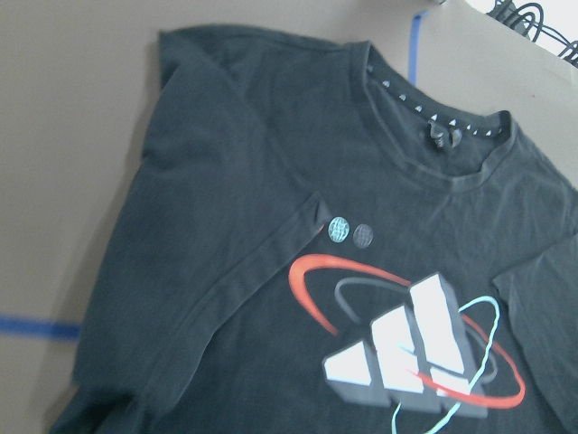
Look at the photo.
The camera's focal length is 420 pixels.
The point at (152, 53) is how far from the point at (1, 352) (centimetres)? Reply in plain English.
Close to 21.1 cm.
The point at (282, 25) is how far from the point at (58, 89) (centimetres)? Reply in plain English.
Close to 18.4 cm.
The point at (274, 132) is how far from the point at (223, 219) (centimetres)? Reply in plain English.
Close to 8.4 cm.
Is it the point at (223, 219) or the point at (1, 352) that's closer to the camera? Reply in plain English.
That's the point at (1, 352).
